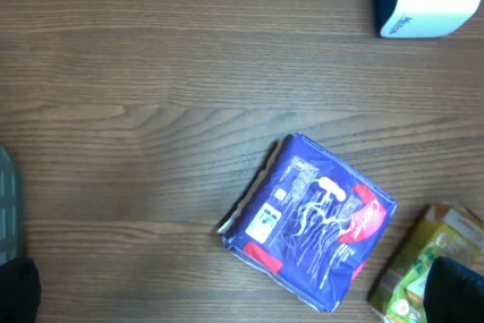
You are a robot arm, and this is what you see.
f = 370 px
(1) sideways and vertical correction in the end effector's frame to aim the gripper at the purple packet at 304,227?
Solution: 7.1 centimetres right, 14.2 centimetres down.
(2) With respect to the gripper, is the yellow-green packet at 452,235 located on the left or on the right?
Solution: Right.
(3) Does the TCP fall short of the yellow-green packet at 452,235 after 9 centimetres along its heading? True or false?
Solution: True.
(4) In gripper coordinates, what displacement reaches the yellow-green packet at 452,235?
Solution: 22.4 centimetres right, 16.4 centimetres down, 21.6 centimetres forward.
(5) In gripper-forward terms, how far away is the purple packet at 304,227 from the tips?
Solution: 20.0 centimetres.
